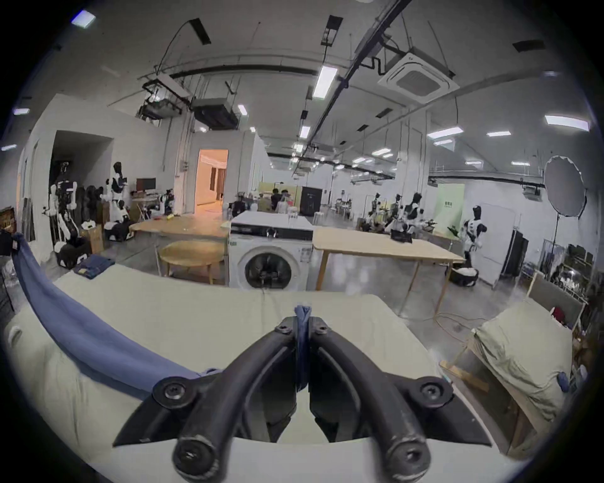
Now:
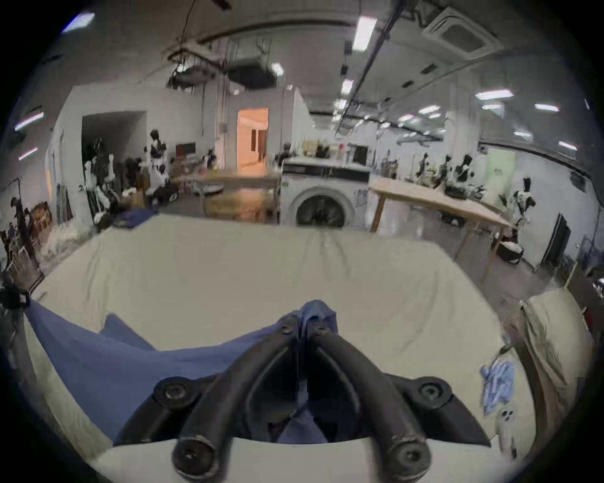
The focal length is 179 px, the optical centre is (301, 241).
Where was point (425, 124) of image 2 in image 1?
[378, 164]
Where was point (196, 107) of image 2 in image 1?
[160, 141]
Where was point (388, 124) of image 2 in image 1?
[342, 166]
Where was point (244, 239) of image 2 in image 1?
[193, 303]
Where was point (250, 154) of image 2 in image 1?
[209, 193]
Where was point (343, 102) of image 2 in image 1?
[301, 145]
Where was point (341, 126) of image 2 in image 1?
[299, 167]
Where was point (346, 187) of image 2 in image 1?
[290, 246]
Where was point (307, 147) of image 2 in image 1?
[263, 190]
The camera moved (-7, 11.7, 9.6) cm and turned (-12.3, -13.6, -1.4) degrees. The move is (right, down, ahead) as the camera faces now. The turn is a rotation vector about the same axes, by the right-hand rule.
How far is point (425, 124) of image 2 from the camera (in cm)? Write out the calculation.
In image 1: (378, 164)
Lens distortion: too large to triangulate
Depth by eye ≈ 532.6 cm
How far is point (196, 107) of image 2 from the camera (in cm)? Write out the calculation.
In image 1: (160, 141)
Lens distortion: too large to triangulate
Depth by eye ≈ 407.2 cm
